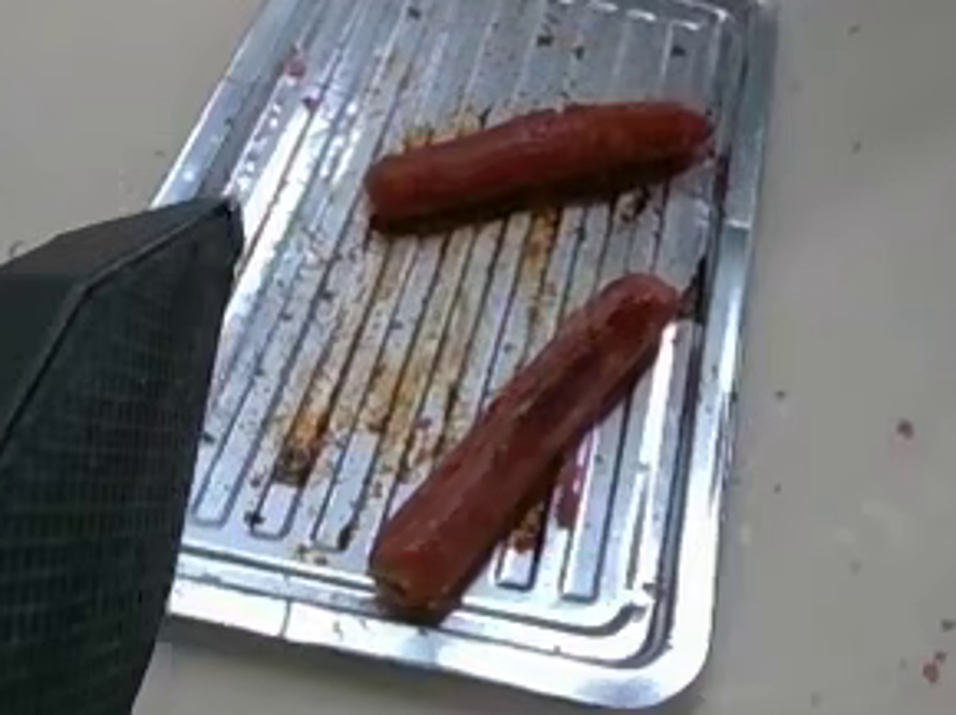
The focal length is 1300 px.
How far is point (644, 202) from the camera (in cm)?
32.8
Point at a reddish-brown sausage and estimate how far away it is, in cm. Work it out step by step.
Location: (496, 472)
Endpoints: (390, 597), (659, 280)
Span in pixels = sqrt((659 - 390)**2 + (597 - 280)**2) = 416 px
Real span ~ 9.0 cm
Distance from the camera = focal length * real span / span in pixels = 1300 * 9.0 / 416 = 28.1 cm
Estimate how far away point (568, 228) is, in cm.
31.9
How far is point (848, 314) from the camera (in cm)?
30.5
